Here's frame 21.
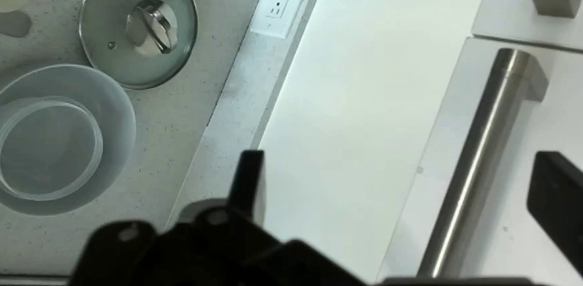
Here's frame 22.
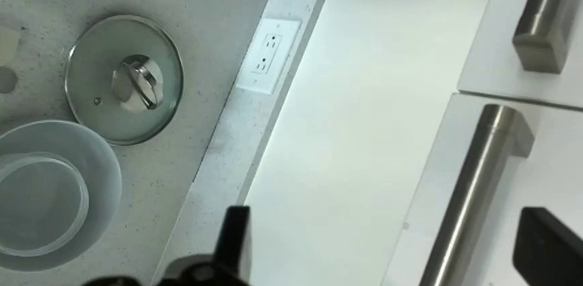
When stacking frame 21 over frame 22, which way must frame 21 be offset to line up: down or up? down
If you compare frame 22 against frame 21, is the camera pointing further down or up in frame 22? up
